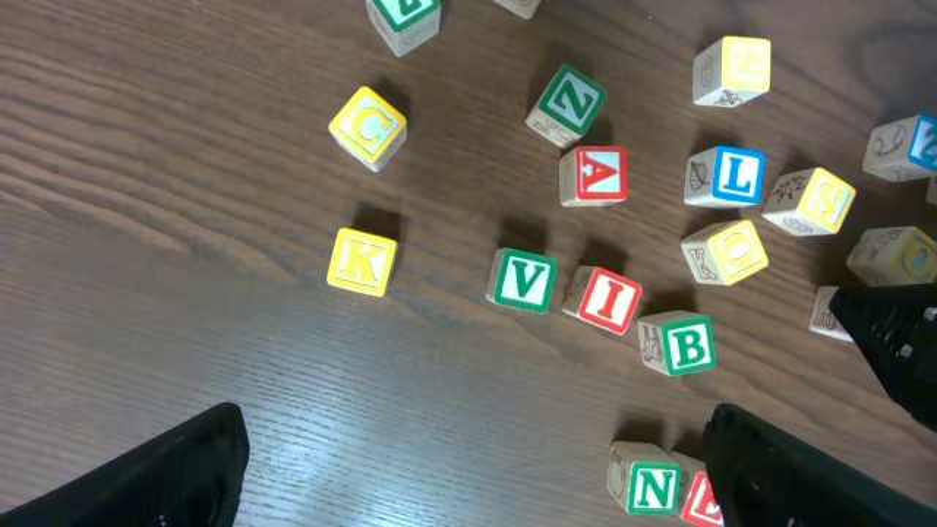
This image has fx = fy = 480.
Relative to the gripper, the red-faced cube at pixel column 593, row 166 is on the right.
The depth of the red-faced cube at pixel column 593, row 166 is 258 millimetres.
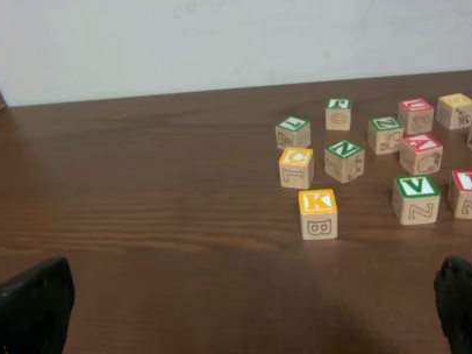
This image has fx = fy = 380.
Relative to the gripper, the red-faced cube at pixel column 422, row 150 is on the right.
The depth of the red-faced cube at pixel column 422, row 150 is 363 millimetres.
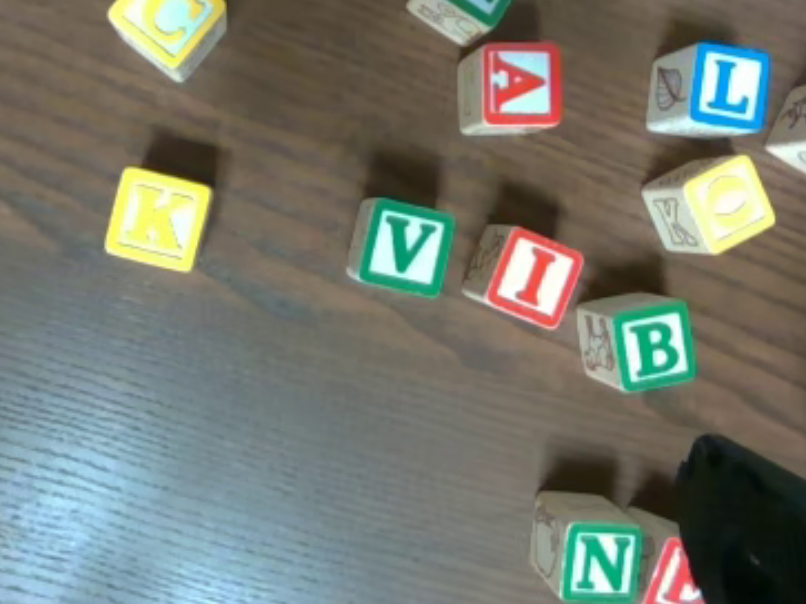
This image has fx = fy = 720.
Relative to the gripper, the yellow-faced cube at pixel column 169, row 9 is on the left.
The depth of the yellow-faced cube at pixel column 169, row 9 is 243 millimetres.
